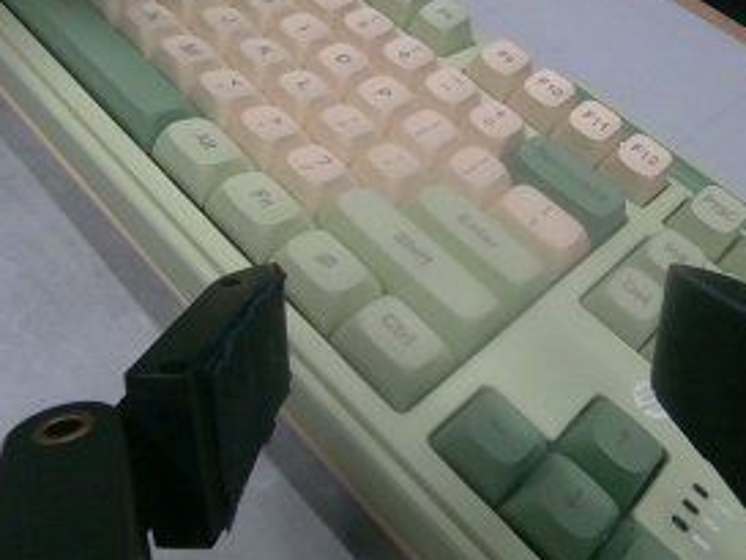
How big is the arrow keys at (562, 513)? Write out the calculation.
True size ≈ 1.7 cm
Endpoints: (527, 478), (596, 547)
Size in the image = √((596 - 527)² + (547 - 478)²) = 98 px
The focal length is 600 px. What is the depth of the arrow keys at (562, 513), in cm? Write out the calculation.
Distance = focal length · true size / size in the image = 600 · 1.7 / 98 = 10.4 cm
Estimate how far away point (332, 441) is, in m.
0.124
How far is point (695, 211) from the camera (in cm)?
17.1
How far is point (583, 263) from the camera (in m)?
0.160
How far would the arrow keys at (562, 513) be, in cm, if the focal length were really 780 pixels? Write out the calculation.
Distance = focal length · true size / size in the image = 780 · 1.7 / 98 = 13.5 cm
